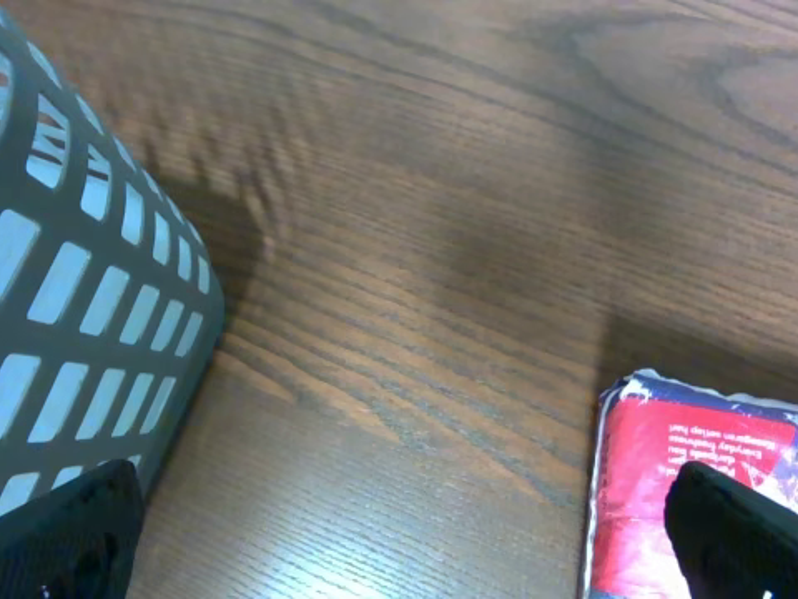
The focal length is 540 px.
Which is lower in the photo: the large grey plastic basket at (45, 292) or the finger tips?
In the photo, the finger tips appear lower than the large grey plastic basket at (45, 292).
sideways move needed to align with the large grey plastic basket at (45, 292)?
99 mm left, approximately.
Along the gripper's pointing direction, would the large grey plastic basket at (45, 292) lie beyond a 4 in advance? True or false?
false
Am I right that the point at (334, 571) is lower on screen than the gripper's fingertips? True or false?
True.
